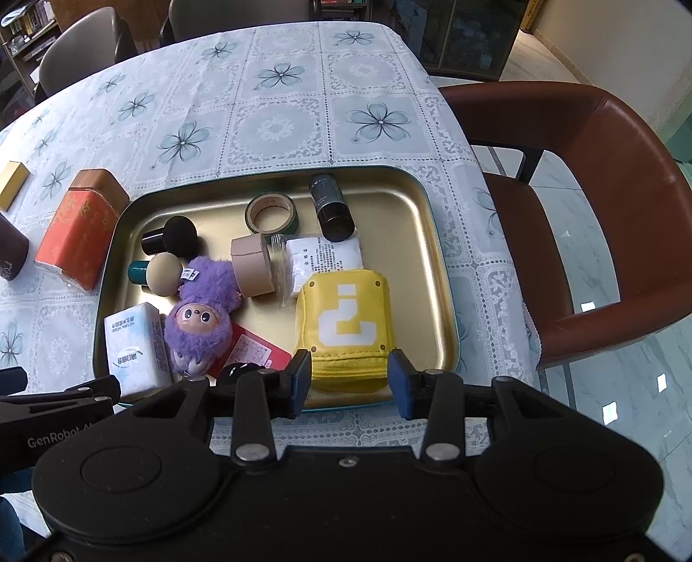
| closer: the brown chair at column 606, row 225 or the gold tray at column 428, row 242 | the gold tray |
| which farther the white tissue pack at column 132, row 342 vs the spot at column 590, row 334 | the spot at column 590, row 334 |
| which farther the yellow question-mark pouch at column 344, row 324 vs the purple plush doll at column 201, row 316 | the purple plush doll |
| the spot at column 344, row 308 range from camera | 195 mm |
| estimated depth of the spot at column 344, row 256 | 258 mm |
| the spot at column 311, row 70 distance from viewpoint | 408 mm |
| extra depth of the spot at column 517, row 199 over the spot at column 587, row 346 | 384 mm |
